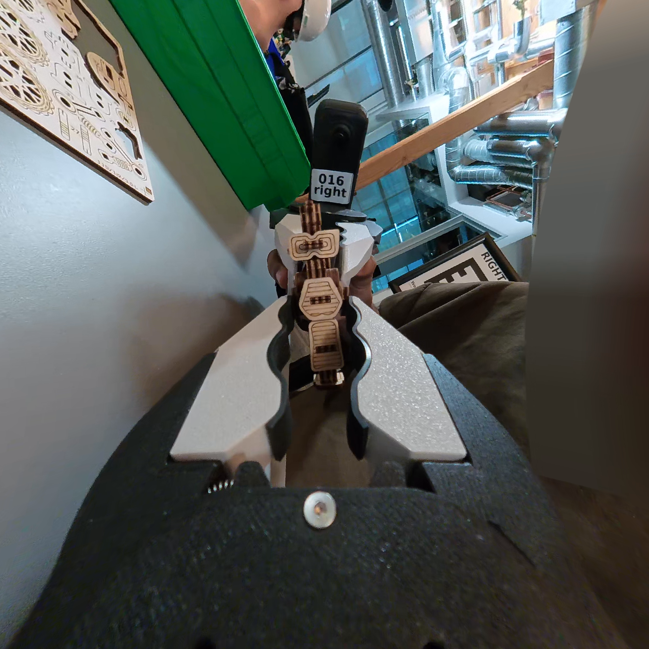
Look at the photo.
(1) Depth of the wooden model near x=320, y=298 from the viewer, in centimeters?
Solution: 12.2 cm
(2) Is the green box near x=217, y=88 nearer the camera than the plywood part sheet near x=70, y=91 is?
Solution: No
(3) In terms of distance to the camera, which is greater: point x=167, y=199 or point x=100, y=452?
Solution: Point x=167, y=199
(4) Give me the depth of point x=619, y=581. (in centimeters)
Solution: 14.5 cm
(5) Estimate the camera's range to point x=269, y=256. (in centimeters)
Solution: 26.4 cm
